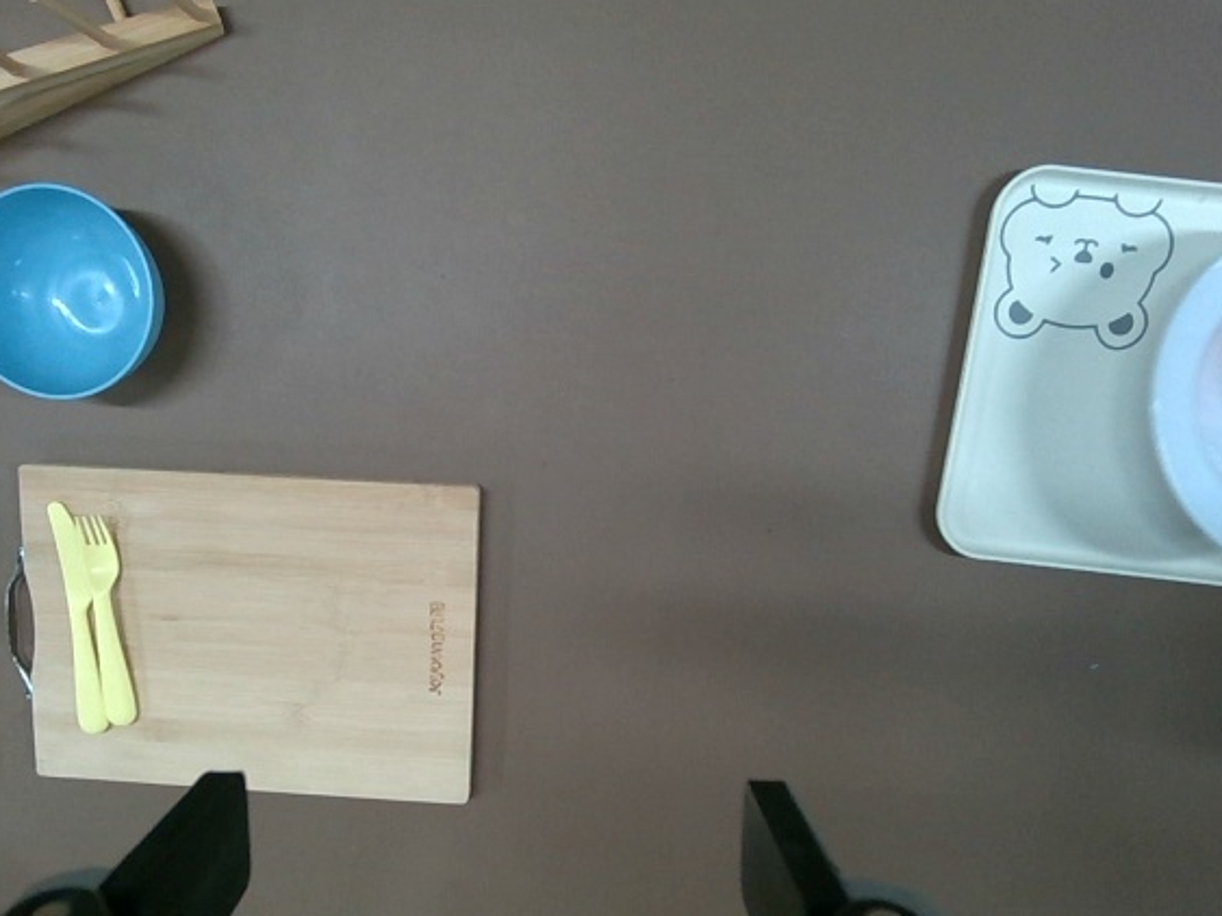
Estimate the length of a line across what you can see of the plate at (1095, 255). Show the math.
Actual span ≈ 26.8 cm
Edge pixels: (1084, 570), (1126, 175)
Apparent span = sqrt((1126 - 1084)^2 + (570 - 175)^2) = 397 px
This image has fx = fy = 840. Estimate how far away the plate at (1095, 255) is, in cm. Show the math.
Depth = focal length * actual span / apparent span = 840 * 26.8 / 397 = 56.7 cm
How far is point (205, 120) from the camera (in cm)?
56.3
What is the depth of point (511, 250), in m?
0.572
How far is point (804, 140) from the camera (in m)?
0.556
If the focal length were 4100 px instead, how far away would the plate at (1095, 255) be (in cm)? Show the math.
Depth = focal length * actual span / apparent span = 4100 * 26.8 / 397 = 276.8 cm
